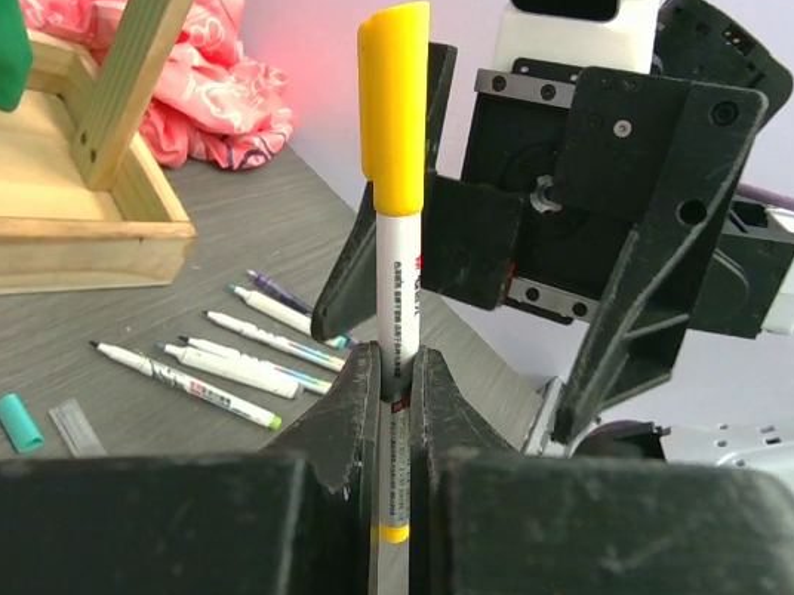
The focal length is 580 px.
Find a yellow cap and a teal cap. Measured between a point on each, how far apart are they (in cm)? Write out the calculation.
Yellow cap: pixel (394, 34), depth ≈ 10.4 cm
Teal cap: pixel (12, 415), depth ≈ 30.0 cm
Gap in the image plane ≈ 22.9 cm
Depth gap = 30.0 - 10.4 = 19.6 cm
Straight-line distance = √(gap in the image plane² + depth gap²) = √(22.9² + 19.6²) = 30.1 cm
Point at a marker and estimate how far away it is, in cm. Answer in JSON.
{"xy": [135, 360], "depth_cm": 37.0}
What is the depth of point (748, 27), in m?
0.543
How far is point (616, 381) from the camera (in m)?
0.187
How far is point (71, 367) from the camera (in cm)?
34.8
